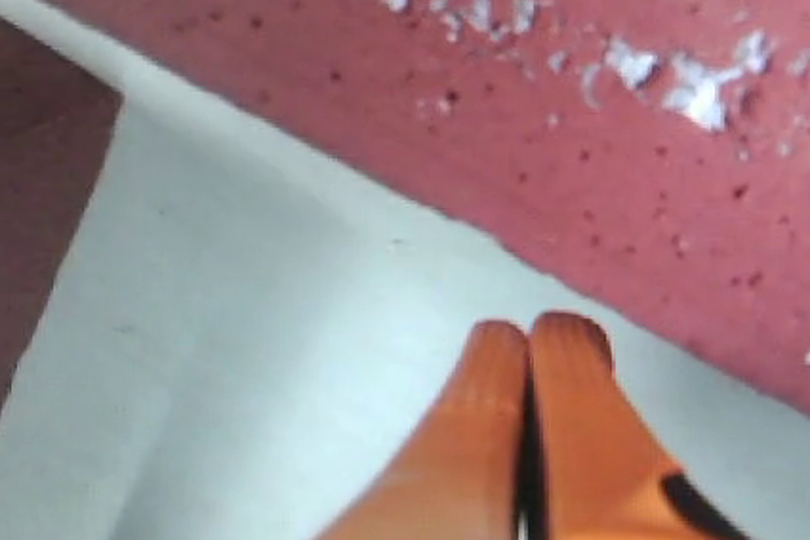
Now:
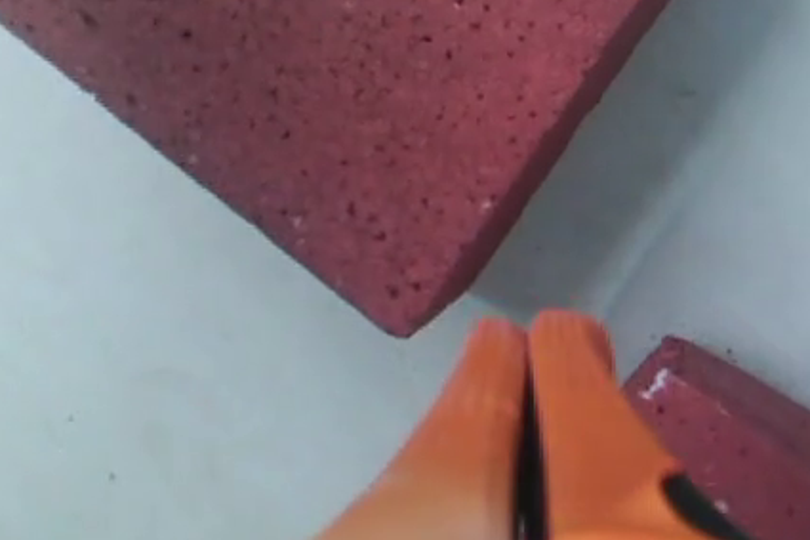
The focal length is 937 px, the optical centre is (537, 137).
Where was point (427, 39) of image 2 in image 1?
out of view
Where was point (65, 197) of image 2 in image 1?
out of view
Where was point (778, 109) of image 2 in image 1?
[247, 352]
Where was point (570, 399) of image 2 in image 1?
on the gripper
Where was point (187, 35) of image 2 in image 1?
out of view
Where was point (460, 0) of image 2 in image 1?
out of view
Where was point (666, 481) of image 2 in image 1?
on the gripper
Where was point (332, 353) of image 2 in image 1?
out of view
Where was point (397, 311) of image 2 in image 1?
out of view
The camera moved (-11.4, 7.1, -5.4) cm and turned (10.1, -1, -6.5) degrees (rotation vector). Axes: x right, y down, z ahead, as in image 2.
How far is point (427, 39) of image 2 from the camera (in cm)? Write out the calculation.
Same point in image 1: out of view, so can't triangulate
Depth ≈ 19.1 cm
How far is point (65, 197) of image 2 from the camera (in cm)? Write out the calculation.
Same point in image 1: out of view, so can't triangulate
Depth ≈ 26.8 cm
